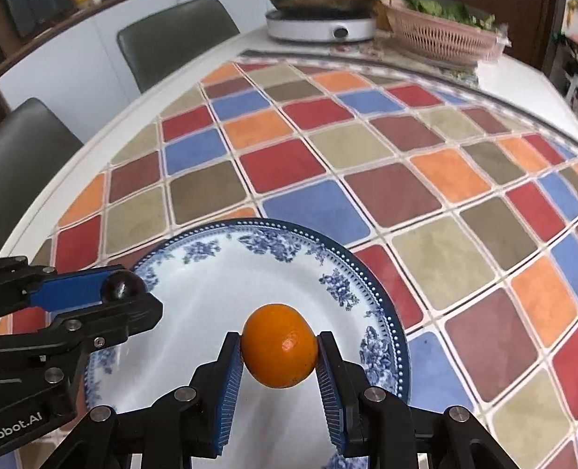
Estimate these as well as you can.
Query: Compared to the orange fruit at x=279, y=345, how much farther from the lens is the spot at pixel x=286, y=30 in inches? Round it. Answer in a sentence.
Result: The depth offset of the spot at pixel x=286, y=30 relative to the orange fruit at x=279, y=345 is 15 inches.
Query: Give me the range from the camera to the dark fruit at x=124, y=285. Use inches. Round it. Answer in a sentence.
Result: The camera is separated from the dark fruit at x=124, y=285 by 5 inches.
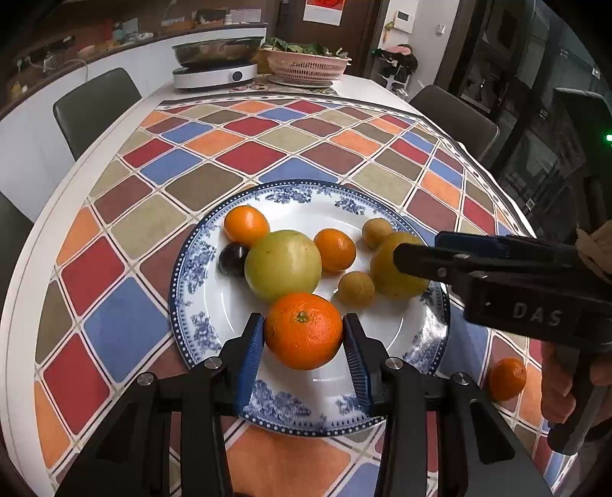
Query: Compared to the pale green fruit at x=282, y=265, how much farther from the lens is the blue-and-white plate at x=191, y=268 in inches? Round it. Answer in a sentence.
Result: The depth offset of the blue-and-white plate at x=191, y=268 relative to the pale green fruit at x=282, y=265 is 1 inch.
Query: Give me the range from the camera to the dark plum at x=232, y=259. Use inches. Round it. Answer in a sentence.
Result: The camera is separated from the dark plum at x=232, y=259 by 6 inches.
